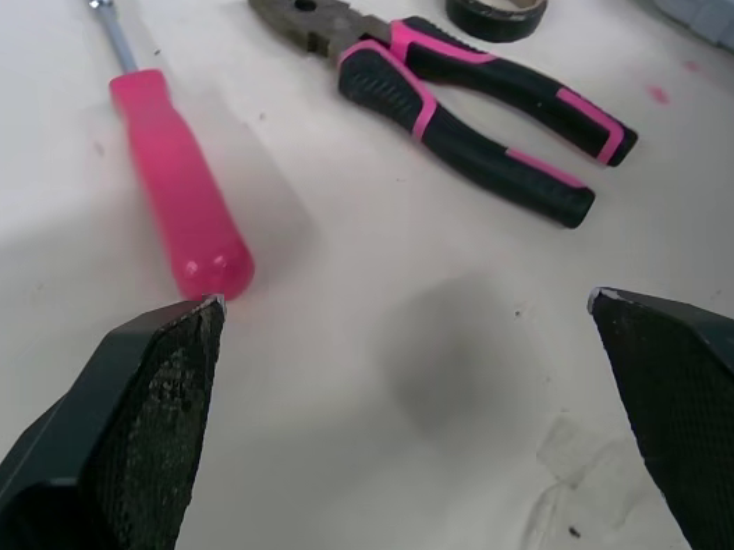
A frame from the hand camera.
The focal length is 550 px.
**Question:** what is distance of the pliers at pixel column 486, row 70 to the camera
[centimeters] Tell me briefly.
**Answer:** 19.1 cm.

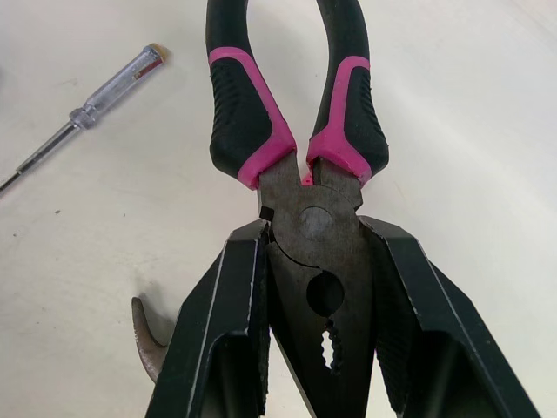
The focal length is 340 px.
**Question:** what is distance of the pink-and-black pliers at pixel column 315, row 224 to the camera
[centimeters] Tell me briefly.
**Answer:** 8.4 cm.

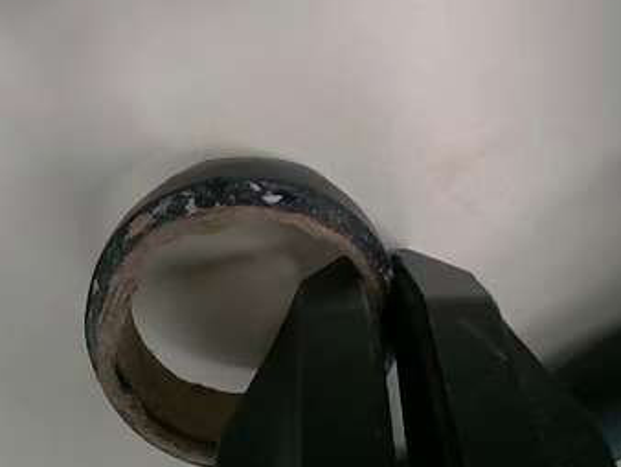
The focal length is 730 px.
**Question:** what is distance of the spot at column 269, row 192 to the camera
[centimeters] Tell me briefly.
**Answer:** 8.8 cm.

